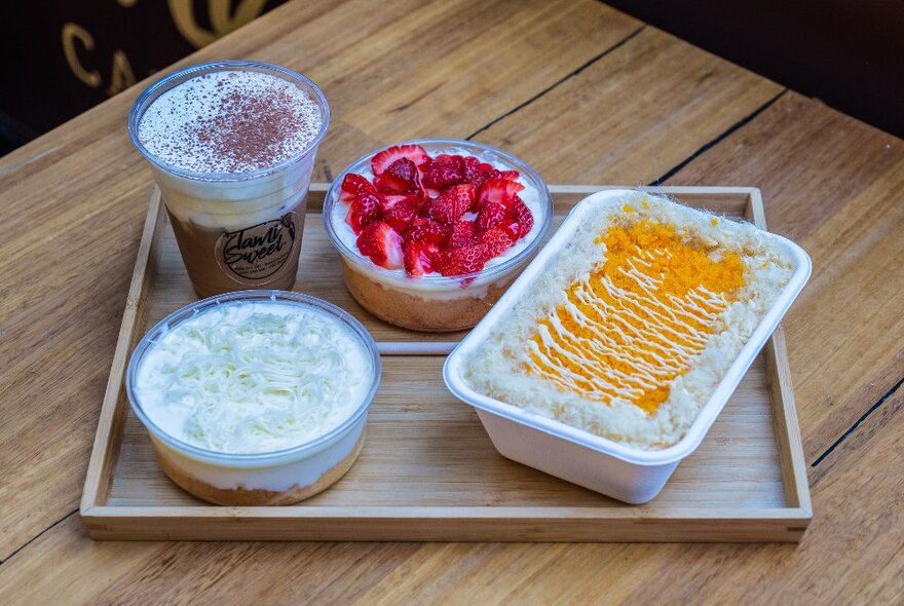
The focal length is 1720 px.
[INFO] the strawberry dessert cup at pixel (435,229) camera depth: 35.0 inches
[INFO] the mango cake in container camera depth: 32.3 inches
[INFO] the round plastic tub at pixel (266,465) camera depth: 30.7 inches
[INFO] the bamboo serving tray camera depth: 33.4 inches
